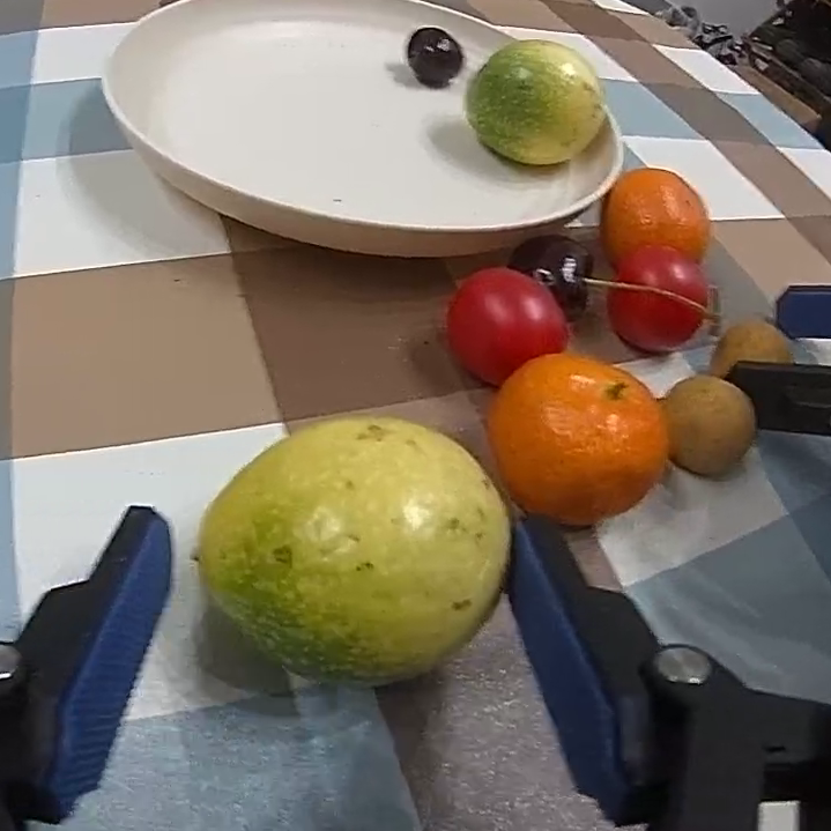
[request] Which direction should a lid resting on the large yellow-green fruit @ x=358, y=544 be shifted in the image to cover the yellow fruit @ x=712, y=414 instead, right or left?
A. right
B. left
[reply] A. right
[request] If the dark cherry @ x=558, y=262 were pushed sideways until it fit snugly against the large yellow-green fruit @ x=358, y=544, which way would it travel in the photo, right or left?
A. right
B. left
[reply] B. left
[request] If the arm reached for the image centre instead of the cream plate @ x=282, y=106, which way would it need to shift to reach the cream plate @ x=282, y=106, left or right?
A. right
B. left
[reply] B. left
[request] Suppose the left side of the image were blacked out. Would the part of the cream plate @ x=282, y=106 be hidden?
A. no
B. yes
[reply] B. yes
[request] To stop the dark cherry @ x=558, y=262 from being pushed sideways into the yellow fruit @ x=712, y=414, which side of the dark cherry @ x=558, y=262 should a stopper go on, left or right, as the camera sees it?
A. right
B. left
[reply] A. right
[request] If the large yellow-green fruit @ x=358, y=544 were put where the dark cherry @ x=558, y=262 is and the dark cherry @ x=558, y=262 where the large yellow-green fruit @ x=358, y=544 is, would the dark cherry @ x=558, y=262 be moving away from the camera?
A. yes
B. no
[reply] B. no
